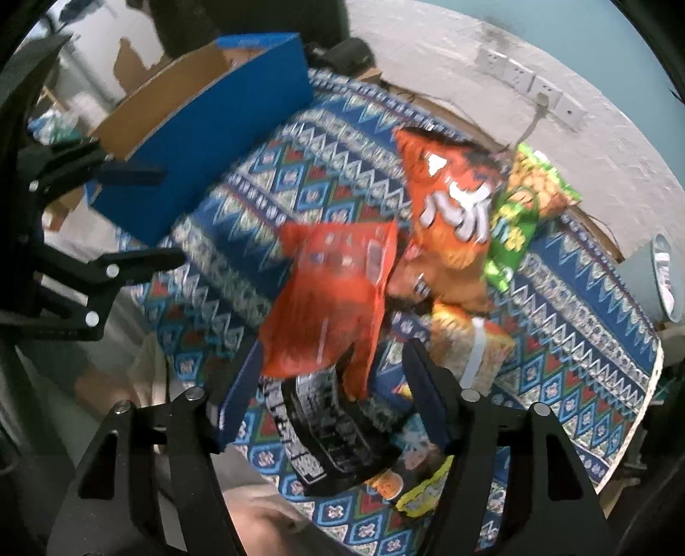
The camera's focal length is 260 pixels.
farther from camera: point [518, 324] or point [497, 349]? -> point [518, 324]
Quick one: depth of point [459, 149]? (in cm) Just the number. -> 16.9
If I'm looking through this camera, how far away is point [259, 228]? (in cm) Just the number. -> 25.7
